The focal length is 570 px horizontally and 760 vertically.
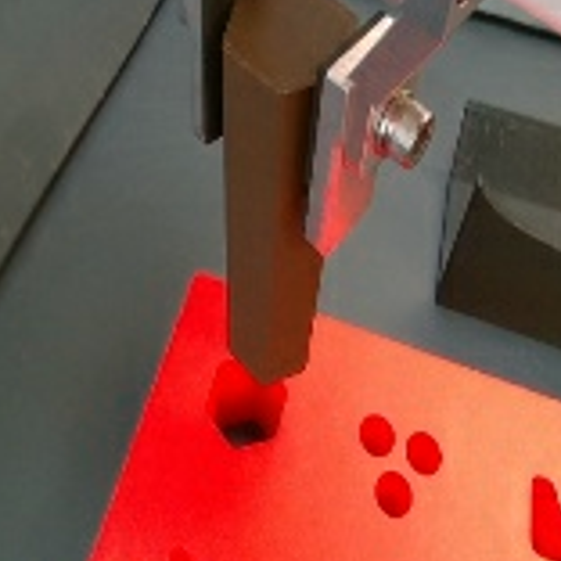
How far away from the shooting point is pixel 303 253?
160mm

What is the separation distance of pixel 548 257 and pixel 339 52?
0.222 m

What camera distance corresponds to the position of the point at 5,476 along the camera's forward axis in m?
0.274

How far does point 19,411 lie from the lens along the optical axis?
0.955 feet

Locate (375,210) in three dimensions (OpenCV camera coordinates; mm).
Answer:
(62, -35, 376)

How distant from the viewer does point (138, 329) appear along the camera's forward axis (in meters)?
0.321

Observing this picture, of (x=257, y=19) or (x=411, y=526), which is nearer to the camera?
(x=257, y=19)

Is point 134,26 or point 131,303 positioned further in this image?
point 134,26

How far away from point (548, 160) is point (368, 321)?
0.147 meters

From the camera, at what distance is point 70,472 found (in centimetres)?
27.8

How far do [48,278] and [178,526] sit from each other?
0.166m

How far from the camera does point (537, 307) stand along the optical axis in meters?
0.322

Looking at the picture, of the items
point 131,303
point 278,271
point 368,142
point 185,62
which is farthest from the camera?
point 185,62

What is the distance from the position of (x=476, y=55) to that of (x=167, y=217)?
0.896ft

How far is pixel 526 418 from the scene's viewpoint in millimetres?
256

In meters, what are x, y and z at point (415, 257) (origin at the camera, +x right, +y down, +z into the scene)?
(0.084, -0.011, 0.360)

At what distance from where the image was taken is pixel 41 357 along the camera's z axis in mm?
307

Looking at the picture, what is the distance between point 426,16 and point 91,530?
0.775 ft

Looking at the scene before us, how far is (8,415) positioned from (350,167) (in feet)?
0.794

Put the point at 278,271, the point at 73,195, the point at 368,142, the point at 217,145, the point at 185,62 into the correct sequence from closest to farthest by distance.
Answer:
the point at 368,142 < the point at 278,271 < the point at 73,195 < the point at 217,145 < the point at 185,62

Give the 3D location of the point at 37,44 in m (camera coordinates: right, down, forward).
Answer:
(-0.162, -0.118, 0.363)

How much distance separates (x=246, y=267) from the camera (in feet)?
0.543

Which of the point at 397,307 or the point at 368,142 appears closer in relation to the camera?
the point at 368,142
